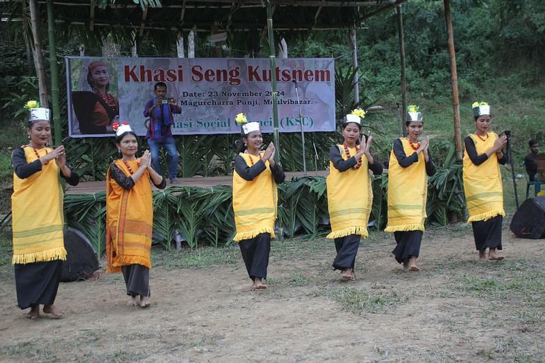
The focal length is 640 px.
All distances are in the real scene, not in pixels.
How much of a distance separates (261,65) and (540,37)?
14.7m

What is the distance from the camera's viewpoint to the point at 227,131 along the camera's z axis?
1093 centimetres

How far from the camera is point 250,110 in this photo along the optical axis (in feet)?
36.4

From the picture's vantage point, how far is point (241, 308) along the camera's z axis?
5.26 metres

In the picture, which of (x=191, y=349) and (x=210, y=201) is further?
(x=210, y=201)

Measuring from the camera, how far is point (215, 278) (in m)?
6.75

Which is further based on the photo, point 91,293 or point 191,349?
point 91,293

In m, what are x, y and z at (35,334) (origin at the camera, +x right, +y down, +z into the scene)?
(-1.77, 1.14, 4.76)

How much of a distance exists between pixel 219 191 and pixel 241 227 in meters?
2.68

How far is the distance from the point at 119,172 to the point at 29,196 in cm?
75

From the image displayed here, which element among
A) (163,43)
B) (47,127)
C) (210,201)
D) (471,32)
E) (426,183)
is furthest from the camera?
(471,32)

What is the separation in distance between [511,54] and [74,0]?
18.2 meters

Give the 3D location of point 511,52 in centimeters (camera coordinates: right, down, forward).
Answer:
(869, -469, 2319)

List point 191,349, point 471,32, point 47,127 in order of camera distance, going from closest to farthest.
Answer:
1. point 191,349
2. point 47,127
3. point 471,32

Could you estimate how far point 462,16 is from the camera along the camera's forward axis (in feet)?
81.0

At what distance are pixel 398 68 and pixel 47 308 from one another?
66.5 ft

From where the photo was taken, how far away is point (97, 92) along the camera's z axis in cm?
1006

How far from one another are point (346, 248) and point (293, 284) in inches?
24.3

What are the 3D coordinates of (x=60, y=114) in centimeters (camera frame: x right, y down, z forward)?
(-334, -106, 1005)

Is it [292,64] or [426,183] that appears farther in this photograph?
[292,64]

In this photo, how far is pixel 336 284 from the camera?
6.00 m

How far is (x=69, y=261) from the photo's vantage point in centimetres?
690

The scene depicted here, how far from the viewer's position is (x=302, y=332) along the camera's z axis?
14.5 ft
